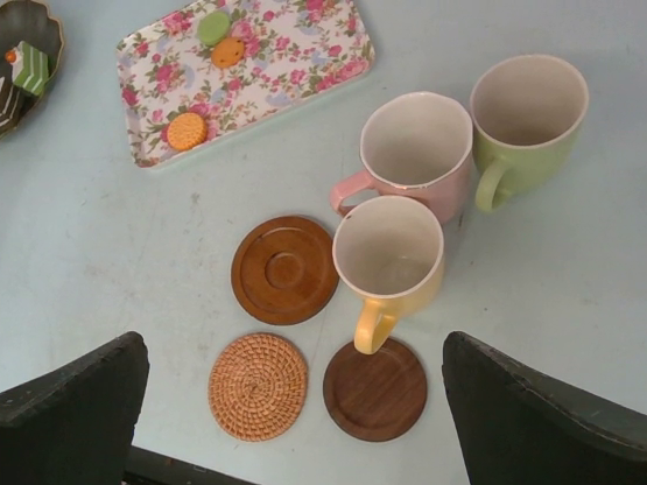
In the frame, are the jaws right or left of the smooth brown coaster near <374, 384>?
left
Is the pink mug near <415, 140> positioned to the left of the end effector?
Nope.
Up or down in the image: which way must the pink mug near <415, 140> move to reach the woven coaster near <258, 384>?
down
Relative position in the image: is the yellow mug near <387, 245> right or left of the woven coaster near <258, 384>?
right
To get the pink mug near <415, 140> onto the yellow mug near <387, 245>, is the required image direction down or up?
down
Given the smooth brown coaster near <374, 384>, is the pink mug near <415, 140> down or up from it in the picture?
up
